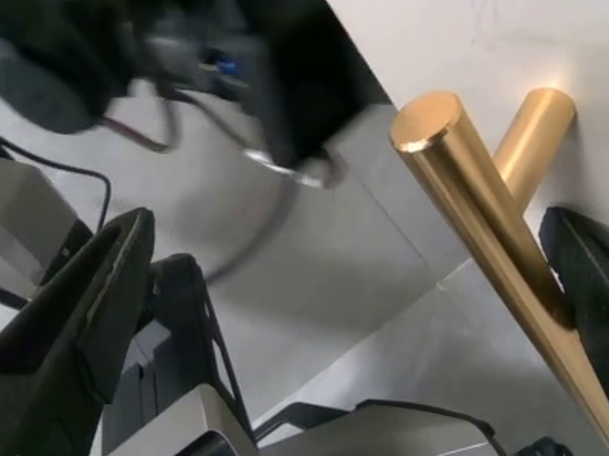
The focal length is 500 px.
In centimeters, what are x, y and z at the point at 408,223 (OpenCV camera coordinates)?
(17.8, -0.8, 85.5)

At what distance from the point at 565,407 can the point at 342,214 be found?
1.413ft

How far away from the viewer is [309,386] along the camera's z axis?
998mm

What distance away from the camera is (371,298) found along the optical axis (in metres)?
0.90

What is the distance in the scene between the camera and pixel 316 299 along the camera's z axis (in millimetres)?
877

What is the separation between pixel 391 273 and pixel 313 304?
147 mm

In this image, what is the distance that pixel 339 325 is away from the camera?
91.7 centimetres

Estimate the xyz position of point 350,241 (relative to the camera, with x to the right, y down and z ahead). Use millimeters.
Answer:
(76, 23, 831)

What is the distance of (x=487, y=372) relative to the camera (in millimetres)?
769

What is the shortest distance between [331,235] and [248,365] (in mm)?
315

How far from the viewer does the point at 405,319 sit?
92.0 centimetres

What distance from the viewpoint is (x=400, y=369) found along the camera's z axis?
87.2 cm

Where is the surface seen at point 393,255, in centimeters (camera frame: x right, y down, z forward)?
(15.2, 4.7, 85.5)

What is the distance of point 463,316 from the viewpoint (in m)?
0.85

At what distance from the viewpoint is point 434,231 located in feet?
2.82
